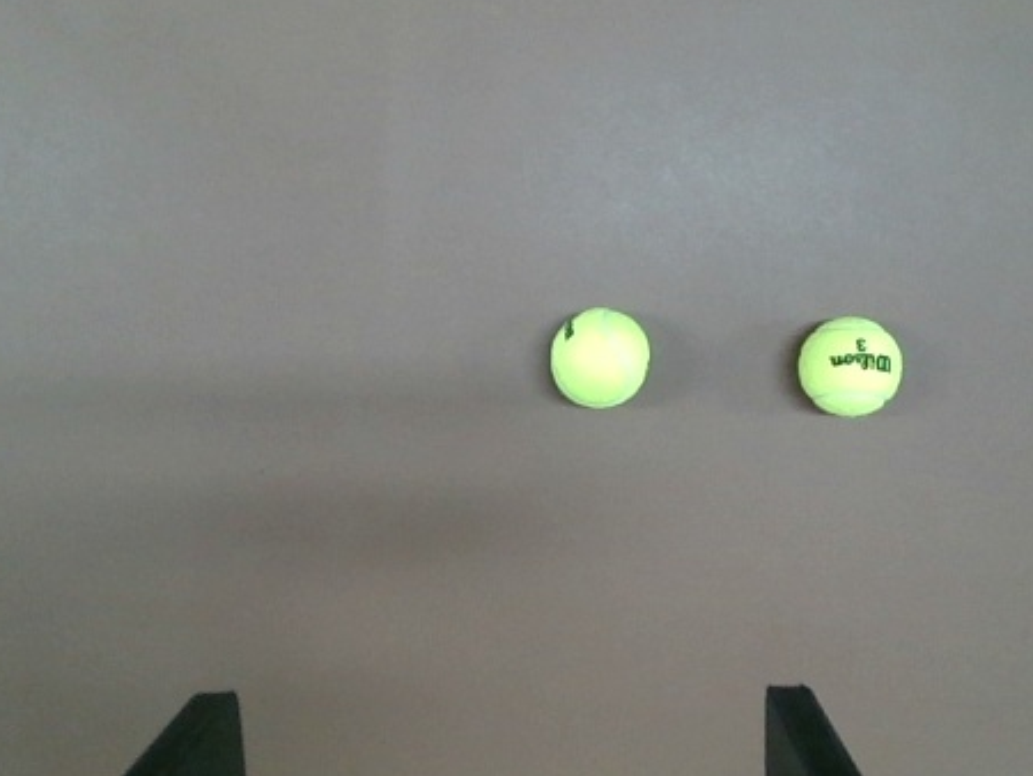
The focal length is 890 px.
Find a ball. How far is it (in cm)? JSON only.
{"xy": [600, 347], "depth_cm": 58.0}
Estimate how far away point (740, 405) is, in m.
0.648
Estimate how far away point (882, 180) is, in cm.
62.5
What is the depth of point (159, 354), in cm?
64.3
